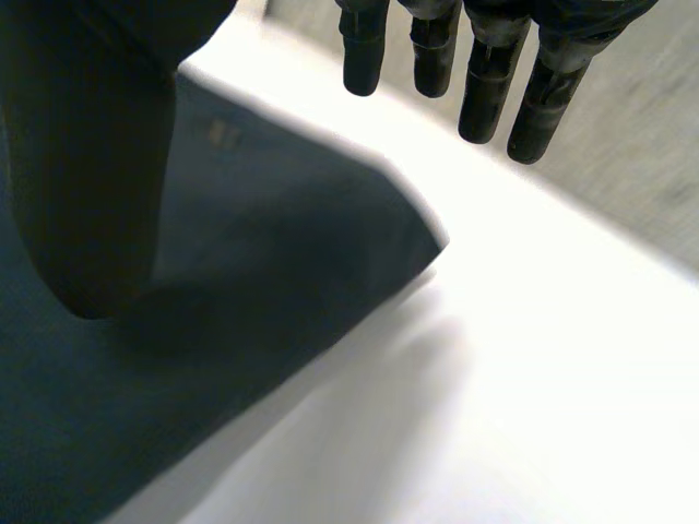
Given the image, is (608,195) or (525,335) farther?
(608,195)

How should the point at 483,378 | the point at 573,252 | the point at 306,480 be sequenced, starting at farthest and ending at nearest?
the point at 573,252 > the point at 483,378 > the point at 306,480

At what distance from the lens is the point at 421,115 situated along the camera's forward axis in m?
0.667

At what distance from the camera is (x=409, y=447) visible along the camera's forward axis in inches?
11.05

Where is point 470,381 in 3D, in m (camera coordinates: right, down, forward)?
(0.094, 0.093, 0.325)

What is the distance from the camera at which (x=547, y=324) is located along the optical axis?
38.0 centimetres

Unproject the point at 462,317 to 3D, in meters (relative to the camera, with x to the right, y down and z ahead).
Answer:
(0.099, 0.050, 0.365)

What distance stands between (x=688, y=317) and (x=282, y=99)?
0.528 metres

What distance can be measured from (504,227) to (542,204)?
104mm

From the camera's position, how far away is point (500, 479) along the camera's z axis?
0.279m

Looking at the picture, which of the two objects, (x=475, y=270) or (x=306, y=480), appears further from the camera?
(x=475, y=270)

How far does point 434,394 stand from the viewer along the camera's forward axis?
12.20 inches

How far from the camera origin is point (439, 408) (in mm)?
303

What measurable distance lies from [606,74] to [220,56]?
0.515 m

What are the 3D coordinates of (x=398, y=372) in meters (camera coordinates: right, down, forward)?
(0.038, 0.084, 0.316)

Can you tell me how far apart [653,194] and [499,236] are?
0.222m

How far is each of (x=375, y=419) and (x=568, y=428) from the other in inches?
5.83

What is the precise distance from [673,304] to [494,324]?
0.235 meters

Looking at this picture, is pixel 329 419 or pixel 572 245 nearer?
pixel 329 419

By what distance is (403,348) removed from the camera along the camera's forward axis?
331 mm

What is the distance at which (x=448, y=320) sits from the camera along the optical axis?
360 mm

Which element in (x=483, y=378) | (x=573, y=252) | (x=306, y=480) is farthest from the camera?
(x=573, y=252)

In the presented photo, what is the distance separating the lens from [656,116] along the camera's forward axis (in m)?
0.497
